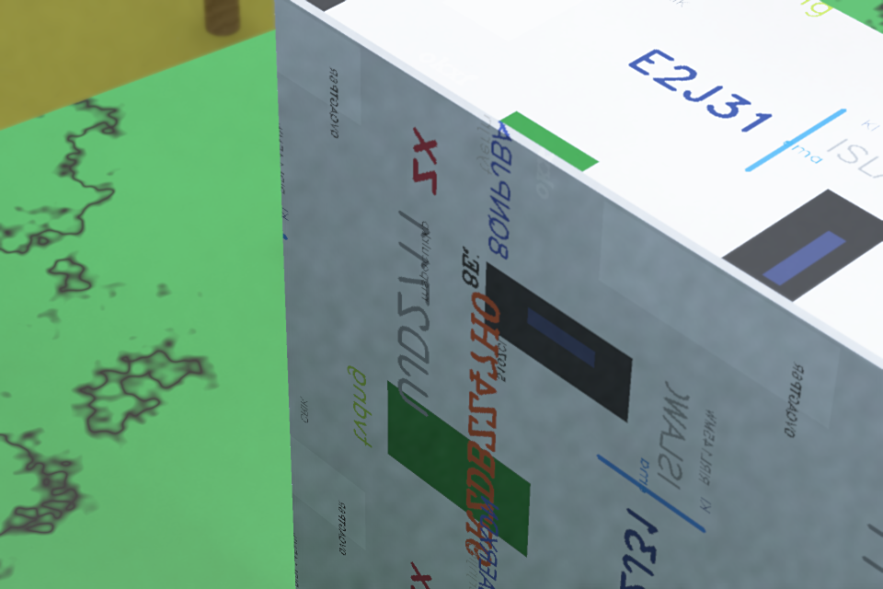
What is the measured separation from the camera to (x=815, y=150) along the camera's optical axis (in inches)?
13.56

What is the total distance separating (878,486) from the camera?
322 millimetres

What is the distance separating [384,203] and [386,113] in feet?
0.055

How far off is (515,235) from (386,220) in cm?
2.9

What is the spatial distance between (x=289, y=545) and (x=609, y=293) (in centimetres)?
25.8

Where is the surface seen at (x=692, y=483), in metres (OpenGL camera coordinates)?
(0.034, -0.026, -0.352)

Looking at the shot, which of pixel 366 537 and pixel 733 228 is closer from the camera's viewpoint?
pixel 733 228

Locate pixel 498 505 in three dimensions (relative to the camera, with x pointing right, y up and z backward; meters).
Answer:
(0.009, -0.032, -0.392)

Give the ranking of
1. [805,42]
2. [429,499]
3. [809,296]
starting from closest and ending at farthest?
1. [809,296]
2. [805,42]
3. [429,499]

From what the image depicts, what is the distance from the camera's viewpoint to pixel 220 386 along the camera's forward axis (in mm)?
632

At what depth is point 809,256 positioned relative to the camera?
32.7 centimetres

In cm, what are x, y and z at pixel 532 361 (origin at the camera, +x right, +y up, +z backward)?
(1.3, -1.0, -36.7)

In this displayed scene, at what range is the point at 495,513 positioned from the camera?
1.290 ft

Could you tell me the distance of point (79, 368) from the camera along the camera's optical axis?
2.088 ft

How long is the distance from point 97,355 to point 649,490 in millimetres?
303

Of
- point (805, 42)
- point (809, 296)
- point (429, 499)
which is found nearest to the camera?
point (809, 296)

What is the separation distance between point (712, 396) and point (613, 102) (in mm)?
43

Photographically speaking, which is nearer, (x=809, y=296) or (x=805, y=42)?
(x=809, y=296)

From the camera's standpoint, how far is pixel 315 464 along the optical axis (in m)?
0.429

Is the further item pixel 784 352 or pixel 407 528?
pixel 407 528

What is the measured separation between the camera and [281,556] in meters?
0.588

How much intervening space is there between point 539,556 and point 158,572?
0.211m

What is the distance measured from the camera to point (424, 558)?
416mm
